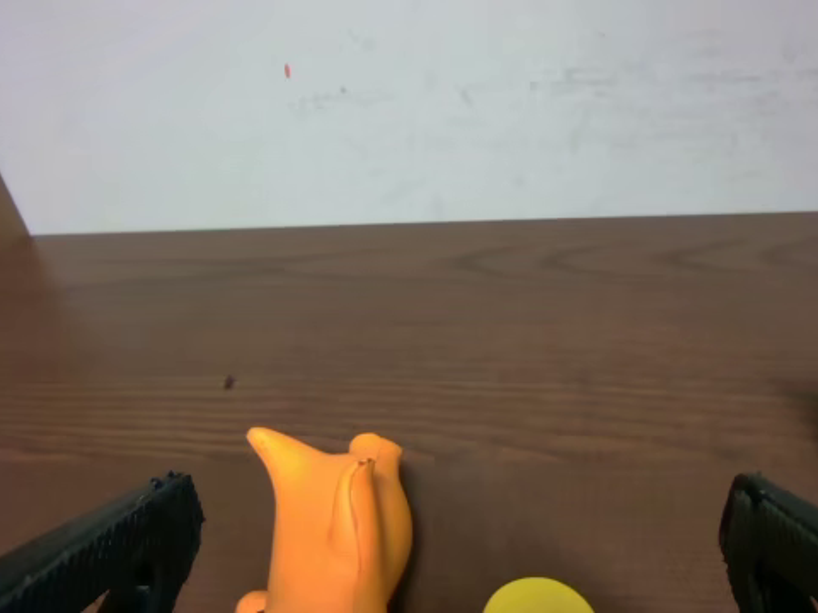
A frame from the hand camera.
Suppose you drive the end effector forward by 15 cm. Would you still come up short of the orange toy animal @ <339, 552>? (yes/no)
no
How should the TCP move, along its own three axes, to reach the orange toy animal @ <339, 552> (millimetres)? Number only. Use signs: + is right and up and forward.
(-41, -98, 72)
